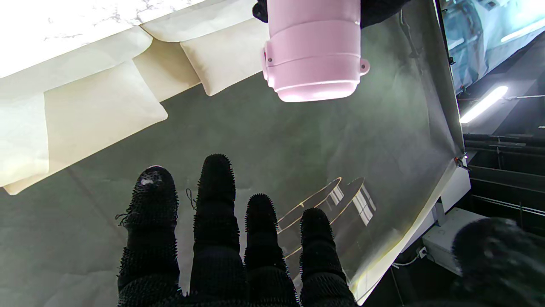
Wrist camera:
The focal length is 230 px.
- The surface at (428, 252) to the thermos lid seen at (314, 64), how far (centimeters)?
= 277.0
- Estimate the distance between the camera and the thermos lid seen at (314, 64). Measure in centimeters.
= 15.4
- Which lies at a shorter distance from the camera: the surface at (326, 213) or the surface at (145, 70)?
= surface at (145, 70)
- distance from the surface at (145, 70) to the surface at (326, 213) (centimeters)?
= 69.9
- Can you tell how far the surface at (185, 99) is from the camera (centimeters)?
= 60.2
